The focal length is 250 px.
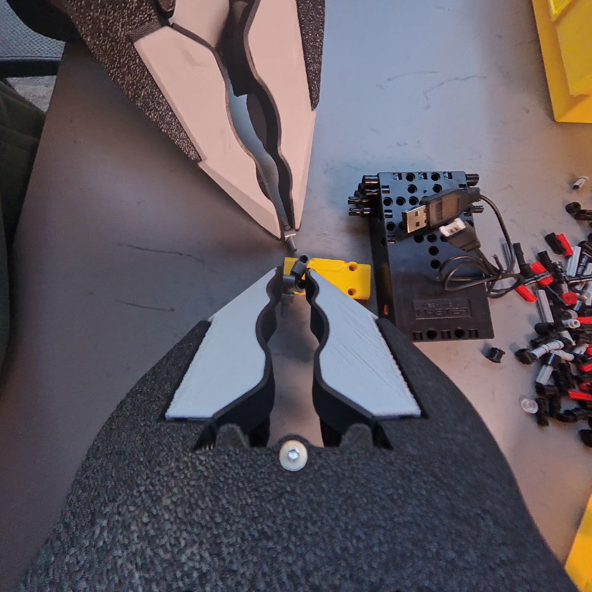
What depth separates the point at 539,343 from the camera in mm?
160

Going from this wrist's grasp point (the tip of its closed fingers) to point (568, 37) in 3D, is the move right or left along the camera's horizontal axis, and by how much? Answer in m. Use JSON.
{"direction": "right", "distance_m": 0.184}

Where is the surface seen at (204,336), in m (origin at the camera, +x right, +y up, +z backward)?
(-0.032, -0.014, -0.087)

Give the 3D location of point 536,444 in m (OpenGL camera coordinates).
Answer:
(0.151, -0.093, -0.155)

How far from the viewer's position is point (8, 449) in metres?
0.139

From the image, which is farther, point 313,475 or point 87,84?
point 87,84

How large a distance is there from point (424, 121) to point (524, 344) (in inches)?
6.92

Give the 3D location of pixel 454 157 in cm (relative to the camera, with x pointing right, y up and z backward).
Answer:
(11.9, 10.4, -18.6)

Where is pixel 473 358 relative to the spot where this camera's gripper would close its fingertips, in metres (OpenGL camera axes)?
(0.116, -0.055, -0.010)

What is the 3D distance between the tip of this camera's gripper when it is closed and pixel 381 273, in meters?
0.054

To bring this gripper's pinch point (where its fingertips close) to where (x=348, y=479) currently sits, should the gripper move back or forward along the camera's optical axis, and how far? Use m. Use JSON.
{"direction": "back", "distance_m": 0.104}

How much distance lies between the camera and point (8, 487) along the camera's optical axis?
0.136m

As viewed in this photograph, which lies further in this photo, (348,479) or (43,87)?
(43,87)

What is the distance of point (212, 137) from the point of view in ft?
0.362

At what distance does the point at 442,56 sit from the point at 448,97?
0.038 meters

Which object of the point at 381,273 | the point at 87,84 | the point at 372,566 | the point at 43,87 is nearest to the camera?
the point at 372,566

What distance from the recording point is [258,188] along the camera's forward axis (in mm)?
132

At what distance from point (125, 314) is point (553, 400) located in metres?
0.273

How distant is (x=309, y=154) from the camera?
137 mm

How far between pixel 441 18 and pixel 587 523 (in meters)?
0.371

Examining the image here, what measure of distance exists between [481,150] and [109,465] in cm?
26.8

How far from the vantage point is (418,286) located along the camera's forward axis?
0.467ft

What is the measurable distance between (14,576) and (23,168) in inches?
9.45

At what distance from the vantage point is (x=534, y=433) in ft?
0.513

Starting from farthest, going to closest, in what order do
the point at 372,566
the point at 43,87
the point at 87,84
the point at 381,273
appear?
the point at 43,87, the point at 87,84, the point at 381,273, the point at 372,566

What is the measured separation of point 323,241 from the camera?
17.0 centimetres

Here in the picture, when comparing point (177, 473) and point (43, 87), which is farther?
point (43, 87)
